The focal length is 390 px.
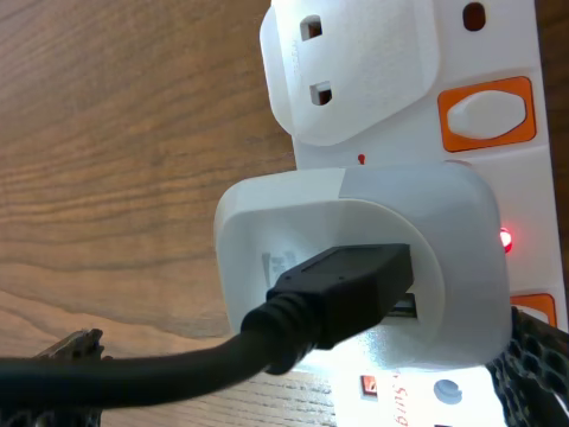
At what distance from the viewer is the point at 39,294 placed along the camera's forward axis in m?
0.244

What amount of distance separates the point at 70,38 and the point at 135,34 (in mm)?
48

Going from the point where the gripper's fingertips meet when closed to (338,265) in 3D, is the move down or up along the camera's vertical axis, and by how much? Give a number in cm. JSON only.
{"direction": "up", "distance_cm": 2.6}

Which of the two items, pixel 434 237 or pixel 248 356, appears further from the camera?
pixel 434 237

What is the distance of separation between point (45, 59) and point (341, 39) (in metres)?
0.183

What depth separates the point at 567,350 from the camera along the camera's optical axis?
0.070m

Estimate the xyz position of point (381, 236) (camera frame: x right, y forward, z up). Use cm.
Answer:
(1.8, 7.2, -0.4)

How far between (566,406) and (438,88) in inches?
2.75

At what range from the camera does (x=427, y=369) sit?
7.9 cm

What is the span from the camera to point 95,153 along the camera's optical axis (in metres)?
0.198

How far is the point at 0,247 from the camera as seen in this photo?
259 mm

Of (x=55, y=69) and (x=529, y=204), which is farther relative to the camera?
(x=55, y=69)

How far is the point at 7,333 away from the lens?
0.893ft

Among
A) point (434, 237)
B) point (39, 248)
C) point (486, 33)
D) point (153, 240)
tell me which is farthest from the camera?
point (39, 248)

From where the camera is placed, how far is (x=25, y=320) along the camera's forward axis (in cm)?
25.8

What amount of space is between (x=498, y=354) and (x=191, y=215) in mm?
132

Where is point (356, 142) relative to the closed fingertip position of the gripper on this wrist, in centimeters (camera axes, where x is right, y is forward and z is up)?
(2.1, 1.0, 5.4)

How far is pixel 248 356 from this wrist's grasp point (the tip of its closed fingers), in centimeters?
5.6

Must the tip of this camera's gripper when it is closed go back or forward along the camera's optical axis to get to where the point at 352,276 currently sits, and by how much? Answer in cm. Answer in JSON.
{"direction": "back", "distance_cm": 4.1}

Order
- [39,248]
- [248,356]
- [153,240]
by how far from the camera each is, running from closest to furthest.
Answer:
[248,356]
[153,240]
[39,248]

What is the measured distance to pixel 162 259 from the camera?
7.31 inches

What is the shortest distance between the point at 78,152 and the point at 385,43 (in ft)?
0.570

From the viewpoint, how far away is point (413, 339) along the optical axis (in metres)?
0.076

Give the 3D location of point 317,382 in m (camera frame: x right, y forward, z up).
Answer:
(0.013, 0.155, -0.068)

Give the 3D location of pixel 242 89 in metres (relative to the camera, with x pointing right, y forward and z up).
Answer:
(-0.017, 0.151, 0.049)

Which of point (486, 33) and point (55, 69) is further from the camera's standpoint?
point (55, 69)
